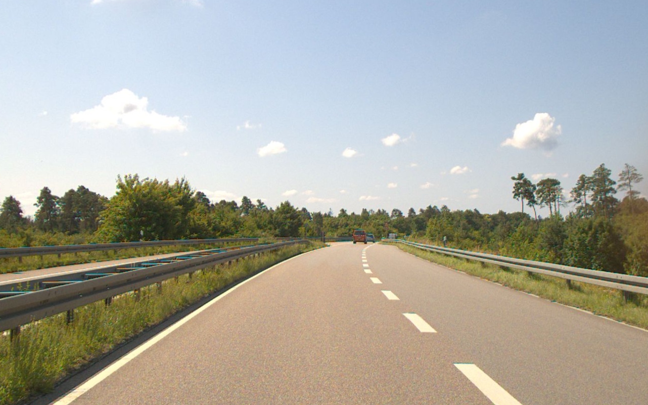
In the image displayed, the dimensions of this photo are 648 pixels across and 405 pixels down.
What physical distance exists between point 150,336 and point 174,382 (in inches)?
138

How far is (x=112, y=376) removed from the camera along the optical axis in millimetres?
8486

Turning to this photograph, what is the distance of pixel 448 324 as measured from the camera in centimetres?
1382

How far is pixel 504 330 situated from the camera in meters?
13.0

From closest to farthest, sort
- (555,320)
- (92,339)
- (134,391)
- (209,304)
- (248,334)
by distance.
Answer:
(134,391), (92,339), (248,334), (555,320), (209,304)

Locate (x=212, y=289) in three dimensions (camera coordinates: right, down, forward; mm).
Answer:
(-2764, 2052, 20104)

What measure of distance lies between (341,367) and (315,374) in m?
0.52

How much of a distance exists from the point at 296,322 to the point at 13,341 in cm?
613

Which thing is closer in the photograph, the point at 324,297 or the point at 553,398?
the point at 553,398

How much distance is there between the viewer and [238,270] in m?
26.3

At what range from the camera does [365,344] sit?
1120cm

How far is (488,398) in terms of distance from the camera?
754cm

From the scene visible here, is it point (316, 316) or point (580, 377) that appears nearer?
point (580, 377)

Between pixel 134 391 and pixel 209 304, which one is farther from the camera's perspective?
pixel 209 304

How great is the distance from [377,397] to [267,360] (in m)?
2.46

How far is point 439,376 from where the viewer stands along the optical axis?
872 centimetres

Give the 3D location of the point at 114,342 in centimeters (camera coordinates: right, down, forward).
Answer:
(-270, 172, 1054)

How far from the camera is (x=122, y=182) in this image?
199ft

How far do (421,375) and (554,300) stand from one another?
1142 centimetres

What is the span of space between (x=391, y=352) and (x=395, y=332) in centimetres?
212

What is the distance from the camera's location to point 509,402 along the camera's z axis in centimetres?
743

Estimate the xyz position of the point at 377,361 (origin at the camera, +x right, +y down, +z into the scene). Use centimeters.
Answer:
(64, 182, 977)

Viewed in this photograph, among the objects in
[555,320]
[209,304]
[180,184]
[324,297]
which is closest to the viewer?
[555,320]
